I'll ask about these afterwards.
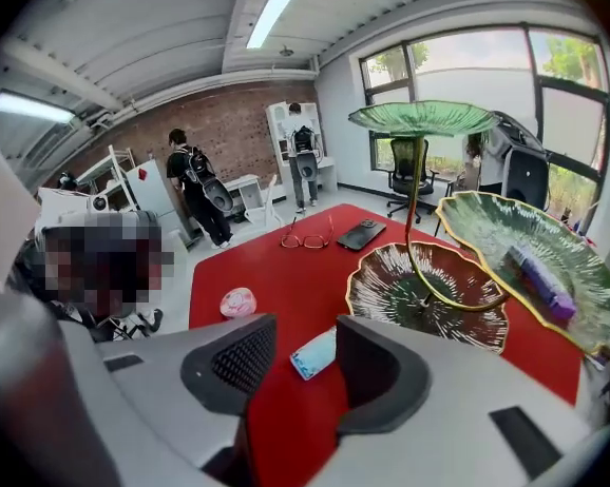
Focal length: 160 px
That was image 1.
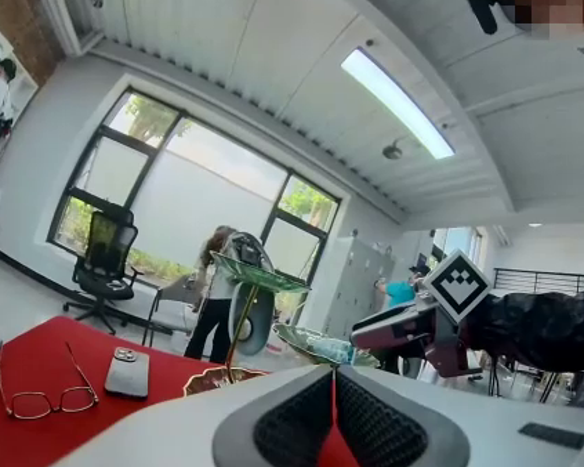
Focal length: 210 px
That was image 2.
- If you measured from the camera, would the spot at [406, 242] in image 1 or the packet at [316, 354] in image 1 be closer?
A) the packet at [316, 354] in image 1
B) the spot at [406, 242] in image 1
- A)
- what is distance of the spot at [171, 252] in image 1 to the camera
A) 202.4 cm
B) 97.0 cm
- A)
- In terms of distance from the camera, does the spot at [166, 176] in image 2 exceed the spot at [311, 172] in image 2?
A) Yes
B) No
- B)
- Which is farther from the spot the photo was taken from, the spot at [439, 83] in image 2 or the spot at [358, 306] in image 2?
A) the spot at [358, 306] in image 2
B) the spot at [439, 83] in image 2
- A)
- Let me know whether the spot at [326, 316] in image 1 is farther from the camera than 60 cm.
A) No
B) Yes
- A)
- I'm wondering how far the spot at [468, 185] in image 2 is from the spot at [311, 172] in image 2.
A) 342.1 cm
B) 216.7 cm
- B)
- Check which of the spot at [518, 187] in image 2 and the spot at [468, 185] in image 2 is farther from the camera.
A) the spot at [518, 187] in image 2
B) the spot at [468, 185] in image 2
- B)
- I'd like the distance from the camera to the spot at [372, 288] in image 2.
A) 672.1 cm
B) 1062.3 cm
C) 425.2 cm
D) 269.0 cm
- D)
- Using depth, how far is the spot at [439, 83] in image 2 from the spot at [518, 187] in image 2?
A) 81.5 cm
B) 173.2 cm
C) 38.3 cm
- B)
